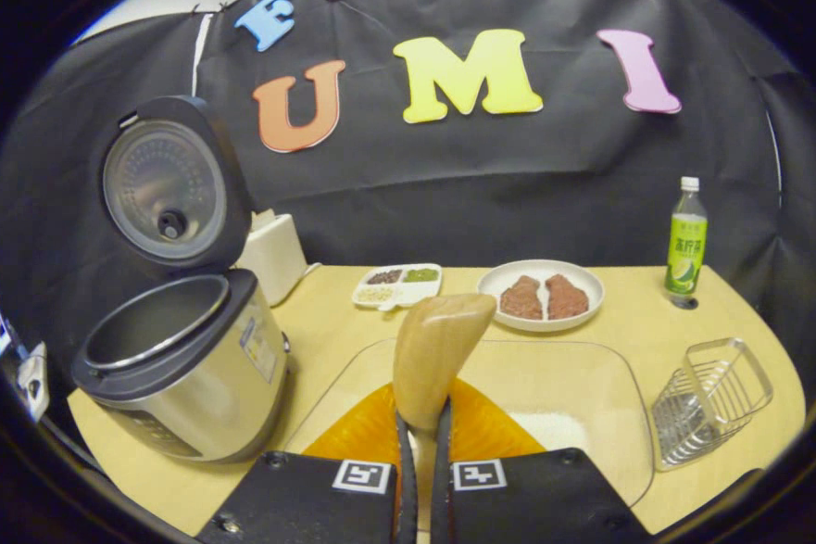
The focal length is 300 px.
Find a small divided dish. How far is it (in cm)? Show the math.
Location: (398, 286)
Opposite edges: (353, 292), (441, 283)
Size in the image = √((441 − 353)² + (292 − 283)²) = 88 px
Actual size ≈ 17.1 cm
Depth = focal length × actual size ÷ size in the image = 300 × 17.1 ÷ 88 = 58.3 cm
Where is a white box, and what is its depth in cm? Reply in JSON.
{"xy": [274, 248], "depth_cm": 57.4}
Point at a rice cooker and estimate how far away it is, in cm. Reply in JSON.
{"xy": [187, 368], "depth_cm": 14.4}
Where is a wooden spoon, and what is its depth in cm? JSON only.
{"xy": [436, 354], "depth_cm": 9.2}
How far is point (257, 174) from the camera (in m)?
0.778
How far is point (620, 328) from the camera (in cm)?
34.6
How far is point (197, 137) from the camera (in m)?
0.206
